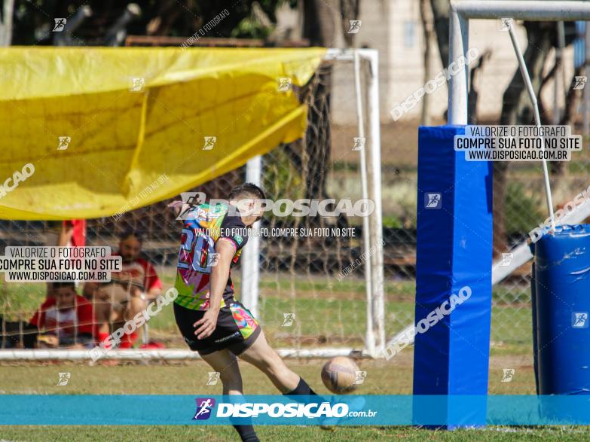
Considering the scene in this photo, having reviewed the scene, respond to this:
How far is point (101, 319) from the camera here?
18582mm

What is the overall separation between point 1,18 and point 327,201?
10.4 metres

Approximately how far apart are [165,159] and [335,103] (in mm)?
27827

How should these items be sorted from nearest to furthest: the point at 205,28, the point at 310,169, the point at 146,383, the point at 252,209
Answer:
the point at 252,209 < the point at 146,383 < the point at 310,169 < the point at 205,28

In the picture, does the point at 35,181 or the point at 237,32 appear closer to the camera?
the point at 35,181

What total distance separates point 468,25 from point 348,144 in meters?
21.4

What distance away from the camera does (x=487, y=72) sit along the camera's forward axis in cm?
3949

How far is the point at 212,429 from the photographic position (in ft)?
41.9

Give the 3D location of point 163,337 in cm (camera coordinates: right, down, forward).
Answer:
(-144, 129, 1984)

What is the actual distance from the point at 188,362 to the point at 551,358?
21.2 feet

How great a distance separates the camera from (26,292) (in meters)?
20.4

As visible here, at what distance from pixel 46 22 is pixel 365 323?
2378cm

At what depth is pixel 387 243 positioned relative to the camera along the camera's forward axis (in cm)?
2707

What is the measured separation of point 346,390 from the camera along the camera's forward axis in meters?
11.9

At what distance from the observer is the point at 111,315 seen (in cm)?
1857

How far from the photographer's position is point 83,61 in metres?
16.5

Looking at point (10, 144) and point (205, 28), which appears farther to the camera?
point (205, 28)

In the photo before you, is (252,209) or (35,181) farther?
(35,181)

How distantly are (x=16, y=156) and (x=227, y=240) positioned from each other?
6.29m

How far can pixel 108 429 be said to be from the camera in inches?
495

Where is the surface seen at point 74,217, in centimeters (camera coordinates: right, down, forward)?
(-203, -3, 1661)

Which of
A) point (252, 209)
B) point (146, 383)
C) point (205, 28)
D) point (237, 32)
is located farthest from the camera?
point (237, 32)

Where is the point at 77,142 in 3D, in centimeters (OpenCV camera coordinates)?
(-202, -73, 1669)
